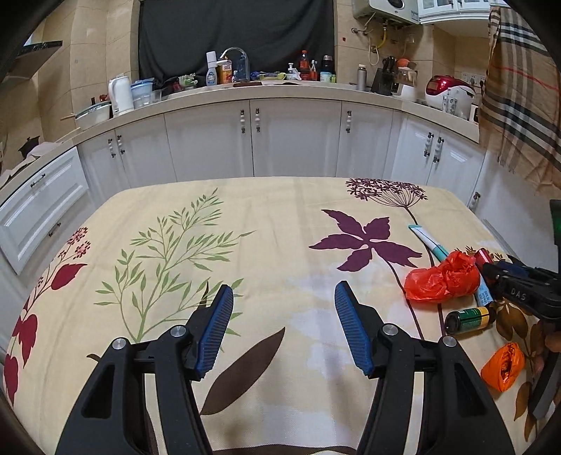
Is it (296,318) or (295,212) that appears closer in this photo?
(296,318)

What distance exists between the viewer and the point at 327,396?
11.9cm

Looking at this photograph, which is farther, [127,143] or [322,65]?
[322,65]

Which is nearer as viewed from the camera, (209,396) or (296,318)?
(209,396)

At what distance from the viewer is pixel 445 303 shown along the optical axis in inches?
6.70

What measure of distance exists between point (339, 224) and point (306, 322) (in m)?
0.147

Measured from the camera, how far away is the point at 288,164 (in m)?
1.068

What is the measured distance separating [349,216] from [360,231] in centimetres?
3.4

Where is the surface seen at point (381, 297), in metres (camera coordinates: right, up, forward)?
(0.094, -0.060, 0.186)

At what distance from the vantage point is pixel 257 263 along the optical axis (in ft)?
0.734

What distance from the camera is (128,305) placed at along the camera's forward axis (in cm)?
17.0

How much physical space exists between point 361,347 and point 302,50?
171.2 cm

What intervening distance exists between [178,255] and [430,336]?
10.99 inches

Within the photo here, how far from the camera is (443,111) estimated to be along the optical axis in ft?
2.283

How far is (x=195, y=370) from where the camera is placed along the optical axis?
0.195 feet

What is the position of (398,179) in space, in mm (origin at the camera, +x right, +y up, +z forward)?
(645, 311, 1057)

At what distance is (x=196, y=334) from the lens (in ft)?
0.246

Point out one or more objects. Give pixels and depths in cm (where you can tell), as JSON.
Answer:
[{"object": "orange wrapper", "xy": [503, 366]}, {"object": "green bottle", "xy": [470, 318]}, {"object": "red bag", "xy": [442, 280], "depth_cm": 16.2}, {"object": "floral tablecloth", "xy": [210, 245], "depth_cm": 24.5}]
